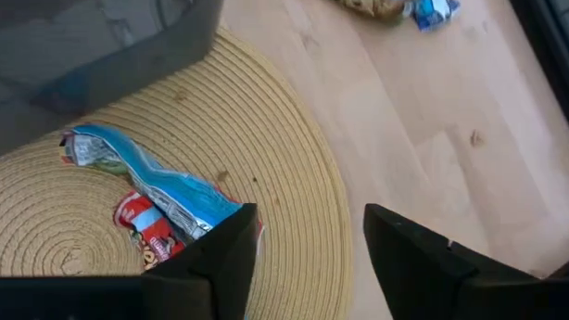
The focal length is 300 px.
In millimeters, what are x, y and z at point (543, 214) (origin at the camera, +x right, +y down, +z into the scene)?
(224, 47, 258)

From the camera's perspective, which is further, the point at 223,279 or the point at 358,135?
the point at 358,135

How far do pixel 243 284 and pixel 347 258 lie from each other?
15.2 cm

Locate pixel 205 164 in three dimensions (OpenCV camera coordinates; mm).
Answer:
(-54, 3, 203)

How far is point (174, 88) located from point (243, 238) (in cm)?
15.7

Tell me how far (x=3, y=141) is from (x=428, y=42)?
0.30 meters

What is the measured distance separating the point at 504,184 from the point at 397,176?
10.2 cm

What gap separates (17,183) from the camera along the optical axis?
17.8 centimetres

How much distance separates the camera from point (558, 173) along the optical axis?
0.27 metres

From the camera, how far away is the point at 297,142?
0.22 metres

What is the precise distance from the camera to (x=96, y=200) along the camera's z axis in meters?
0.19

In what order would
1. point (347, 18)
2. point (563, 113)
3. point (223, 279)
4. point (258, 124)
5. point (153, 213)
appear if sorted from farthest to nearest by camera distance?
point (563, 113) > point (347, 18) > point (258, 124) > point (153, 213) > point (223, 279)

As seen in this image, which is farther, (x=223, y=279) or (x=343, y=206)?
(x=343, y=206)

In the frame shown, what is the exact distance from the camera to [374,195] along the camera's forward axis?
22.7 centimetres

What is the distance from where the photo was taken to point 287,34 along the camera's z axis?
8.89 inches

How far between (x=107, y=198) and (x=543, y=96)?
36.6 cm

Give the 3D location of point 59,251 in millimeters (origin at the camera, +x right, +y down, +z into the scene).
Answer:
(-137, 56, 179)

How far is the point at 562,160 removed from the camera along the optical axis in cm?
26.8

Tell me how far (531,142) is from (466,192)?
0.272 feet

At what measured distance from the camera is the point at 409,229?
0.270 feet

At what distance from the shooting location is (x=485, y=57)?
0.26 m

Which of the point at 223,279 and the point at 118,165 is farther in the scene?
the point at 118,165

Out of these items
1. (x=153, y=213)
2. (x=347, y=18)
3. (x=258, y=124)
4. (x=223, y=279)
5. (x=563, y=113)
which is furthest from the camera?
(x=563, y=113)
